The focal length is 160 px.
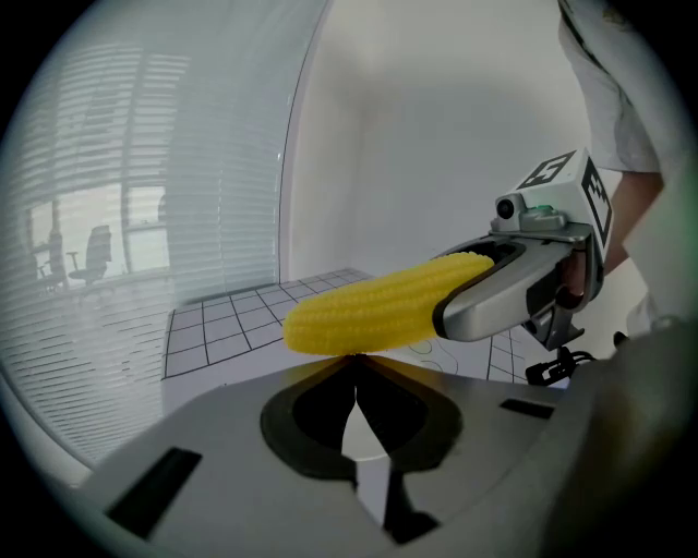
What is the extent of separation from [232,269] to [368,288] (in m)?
0.412

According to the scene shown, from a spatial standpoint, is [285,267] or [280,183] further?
[285,267]

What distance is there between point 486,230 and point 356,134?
0.540 metres

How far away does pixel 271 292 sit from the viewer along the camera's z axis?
15.91 inches

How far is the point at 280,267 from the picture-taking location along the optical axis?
1.497 feet

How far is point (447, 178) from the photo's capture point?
37.8 centimetres

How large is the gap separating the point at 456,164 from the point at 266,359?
2.017ft

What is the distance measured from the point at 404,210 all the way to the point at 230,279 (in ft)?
1.770

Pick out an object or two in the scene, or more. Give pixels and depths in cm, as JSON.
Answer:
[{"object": "cob", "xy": [376, 307], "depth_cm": 8.6}]

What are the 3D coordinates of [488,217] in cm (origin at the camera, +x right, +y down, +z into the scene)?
(34.9, -15.4, 33.3)

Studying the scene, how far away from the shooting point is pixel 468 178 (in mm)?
342

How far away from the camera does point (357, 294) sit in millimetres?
108

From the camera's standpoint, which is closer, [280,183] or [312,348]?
[312,348]

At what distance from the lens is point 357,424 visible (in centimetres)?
14.7

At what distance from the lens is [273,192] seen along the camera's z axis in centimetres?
38.6

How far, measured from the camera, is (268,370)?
195 mm

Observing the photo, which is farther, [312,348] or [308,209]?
[308,209]

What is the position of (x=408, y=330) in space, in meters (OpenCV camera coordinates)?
(0.030, 0.028, 0.081)
